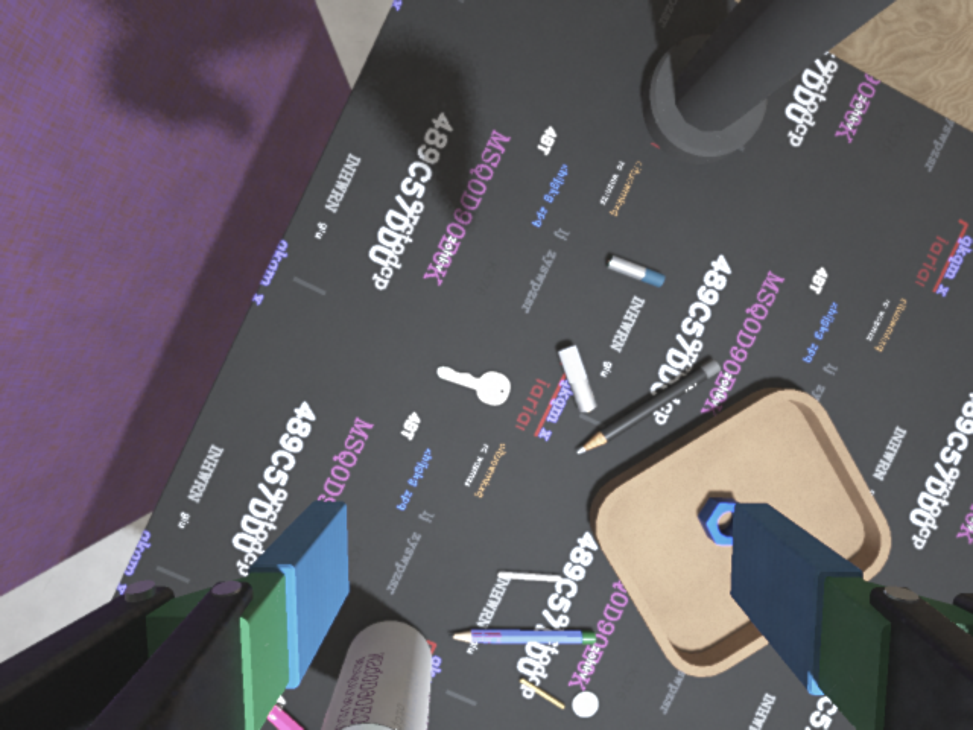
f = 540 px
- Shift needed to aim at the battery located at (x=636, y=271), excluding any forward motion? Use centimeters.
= right: 9.4, up: 9.2
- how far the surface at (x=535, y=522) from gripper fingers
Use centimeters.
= 29.8
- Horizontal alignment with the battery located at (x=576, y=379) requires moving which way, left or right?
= right
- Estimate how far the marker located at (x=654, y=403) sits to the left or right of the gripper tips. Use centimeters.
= right: 11.0
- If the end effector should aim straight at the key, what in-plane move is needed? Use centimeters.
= left: 2.3, up: 0.5
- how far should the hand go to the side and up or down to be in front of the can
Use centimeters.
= left: 8.3, down: 17.3
